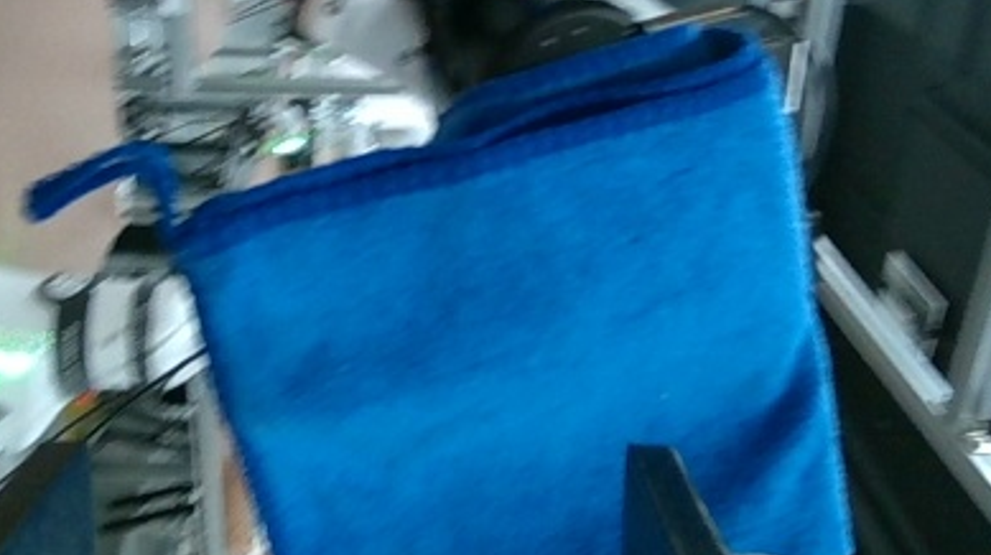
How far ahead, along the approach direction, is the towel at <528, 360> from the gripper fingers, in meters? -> The forward distance from the fingertips along the gripper's axis to the towel at <528, 360> is 0.061 m.
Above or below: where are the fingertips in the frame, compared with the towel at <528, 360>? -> The fingertips appear below the towel at <528, 360> in the frame.
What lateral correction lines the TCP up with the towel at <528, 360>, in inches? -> The side offset from the fingertips to the towel at <528, 360> works out to 1.4 in to the right.
